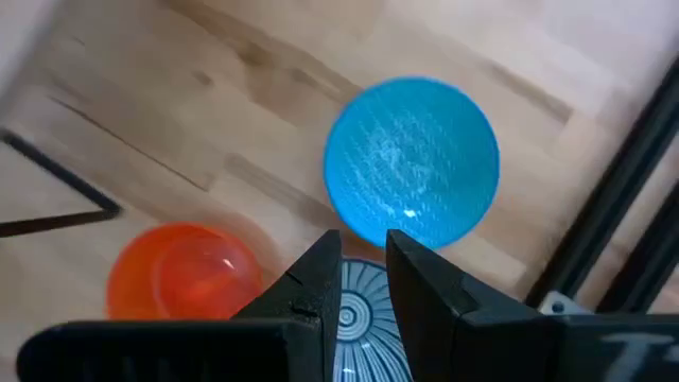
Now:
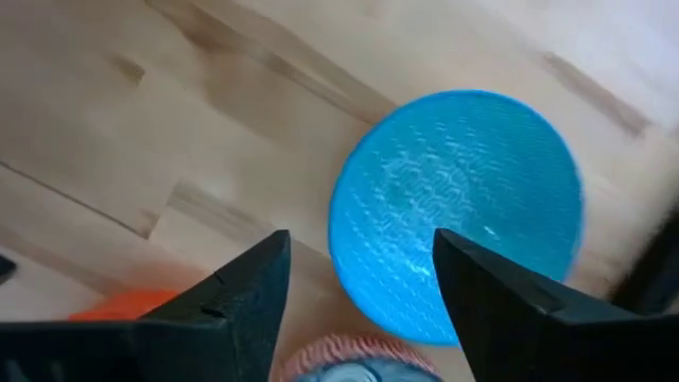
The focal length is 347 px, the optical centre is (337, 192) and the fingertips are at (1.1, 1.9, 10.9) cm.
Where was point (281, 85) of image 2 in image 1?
[302, 89]
